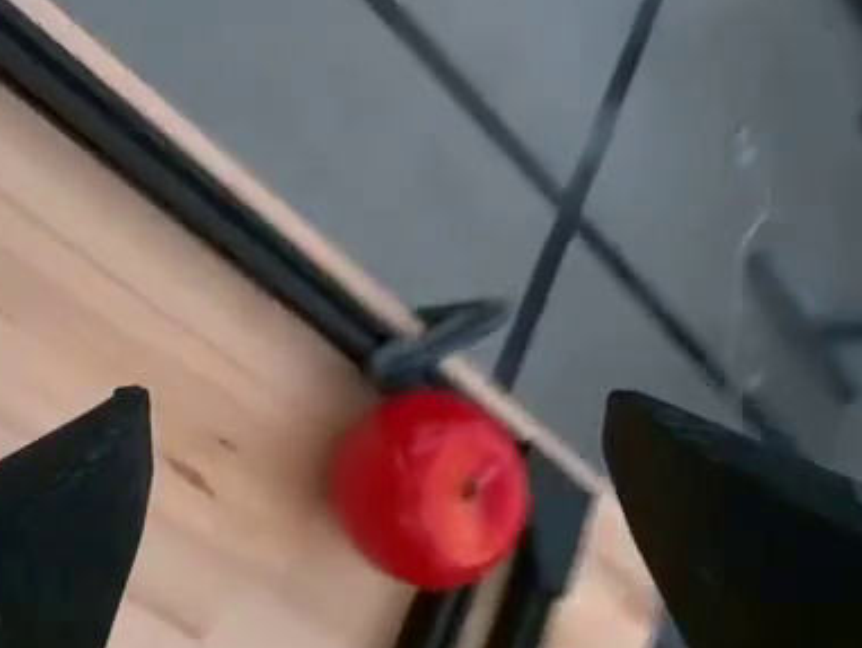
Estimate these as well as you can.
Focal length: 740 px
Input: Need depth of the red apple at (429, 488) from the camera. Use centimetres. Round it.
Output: Estimated at 29 cm.
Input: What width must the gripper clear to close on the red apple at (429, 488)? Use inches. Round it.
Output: I'd put it at 3 in.
